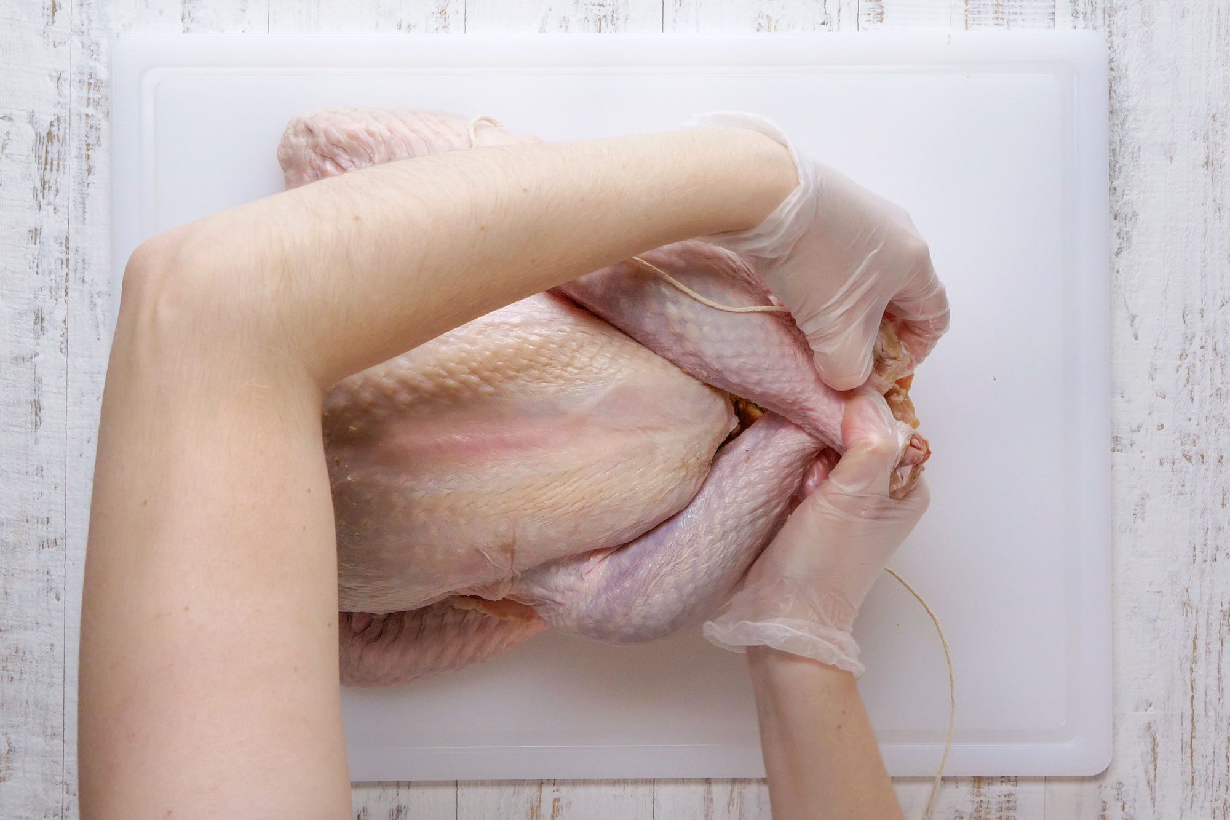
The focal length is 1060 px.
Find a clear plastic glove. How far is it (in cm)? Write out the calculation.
Position in the image: (828, 550)
Opposite edges: (773, 646), (892, 417)
Size in pixels = √((892 - 773)² + (646 - 417)²) = 258 px
Real size ≈ 13.5 cm
Distance from the camera = focal length × real size / size in pixels = 1060 × 13.5 / 258 = 55.5 cm
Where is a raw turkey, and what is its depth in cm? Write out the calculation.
Position in the image: (563, 445)
Opposite edges: (332, 474), (908, 400)
Size in pixels = √((908 - 332)² + (474 - 400)²) = 581 px
Real size ≈ 28.0 cm
Distance from the camera = focal length × real size / size in pixels = 1060 × 28.0 / 581 = 51.1 cm
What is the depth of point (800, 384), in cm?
52.2
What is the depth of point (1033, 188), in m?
0.64
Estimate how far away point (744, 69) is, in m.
0.63
